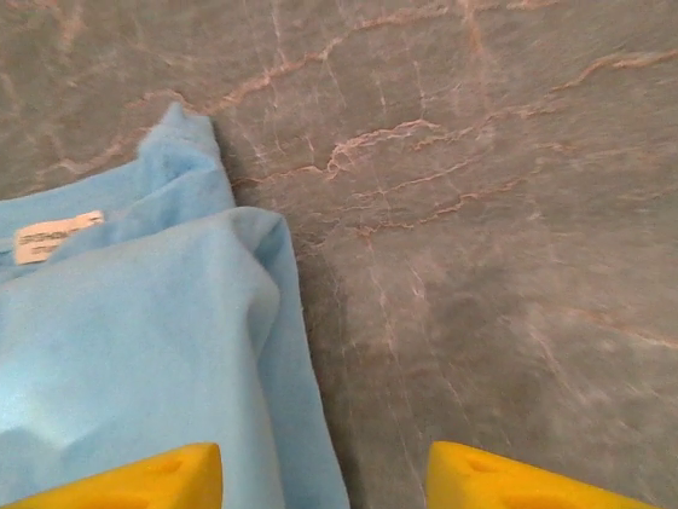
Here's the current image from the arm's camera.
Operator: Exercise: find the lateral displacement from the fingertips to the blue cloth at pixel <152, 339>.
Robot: left 4.7 cm
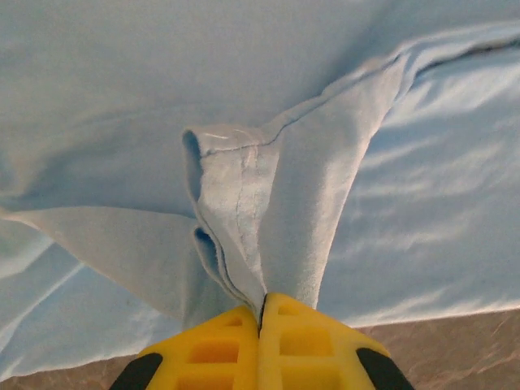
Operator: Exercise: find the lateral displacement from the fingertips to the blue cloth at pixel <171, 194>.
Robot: left 4.2 cm
